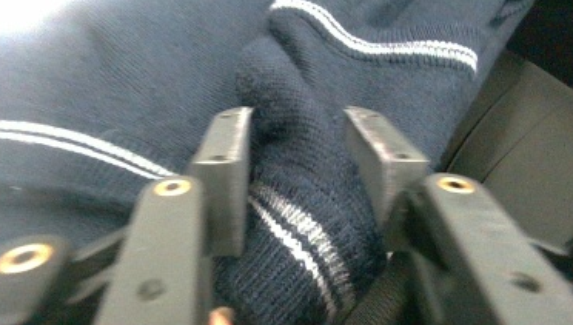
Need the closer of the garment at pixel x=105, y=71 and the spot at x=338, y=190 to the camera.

the spot at x=338, y=190

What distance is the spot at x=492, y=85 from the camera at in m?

0.351 metres

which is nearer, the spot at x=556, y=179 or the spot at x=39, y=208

the spot at x=39, y=208

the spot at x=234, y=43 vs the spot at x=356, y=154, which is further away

the spot at x=234, y=43

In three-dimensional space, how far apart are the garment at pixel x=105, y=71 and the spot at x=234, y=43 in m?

0.068 metres

